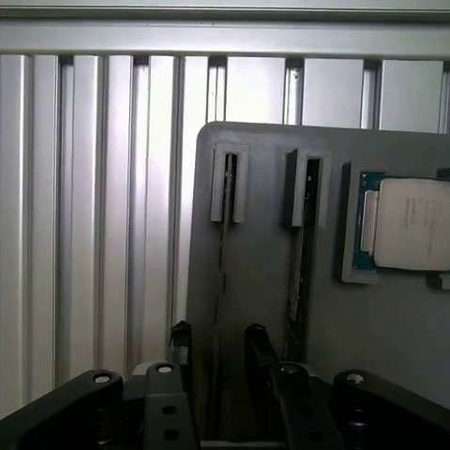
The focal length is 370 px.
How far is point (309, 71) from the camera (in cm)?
18.7
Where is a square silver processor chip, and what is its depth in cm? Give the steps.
Position in the image: (418, 216)
Opposite edges: (413, 269), (422, 179)
Apparent span = sqrt((422 - 413)**2 + (269 - 179)**2) = 90 px
Physical span ~ 4.1 cm
Distance = focal length * physical span / apparent span = 370 * 4.1 / 90 = 16.9 cm
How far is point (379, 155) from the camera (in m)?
0.179
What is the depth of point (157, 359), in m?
0.198
